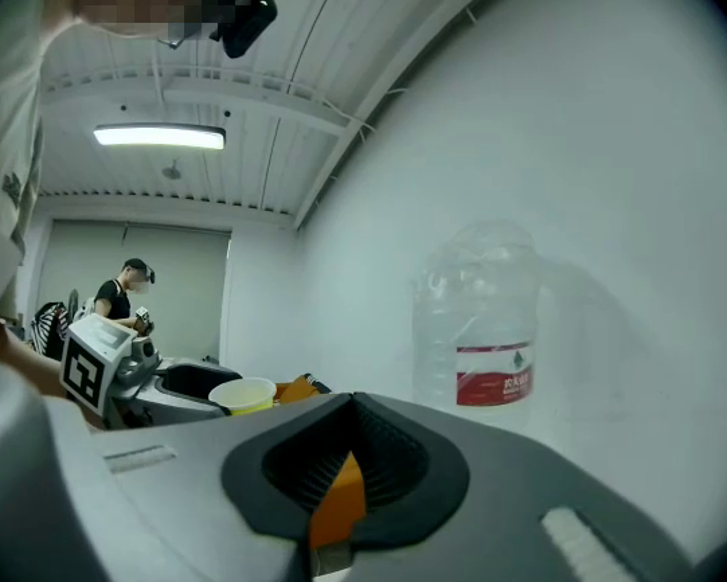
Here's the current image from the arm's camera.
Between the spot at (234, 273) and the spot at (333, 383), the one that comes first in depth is the spot at (333, 383).
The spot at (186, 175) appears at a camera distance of 5.7 feet.
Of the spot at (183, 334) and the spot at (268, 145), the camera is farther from the spot at (183, 334).
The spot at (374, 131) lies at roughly 4.4 feet from the camera.
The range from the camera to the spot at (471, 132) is 2.1 feet.
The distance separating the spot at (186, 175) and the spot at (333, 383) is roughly 9.3 feet.
